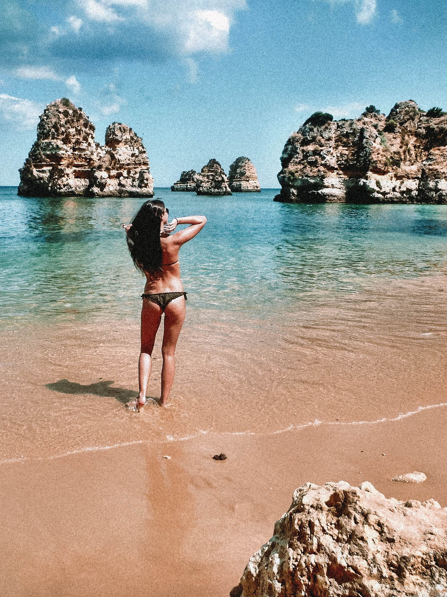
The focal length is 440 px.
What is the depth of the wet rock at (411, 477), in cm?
300.2
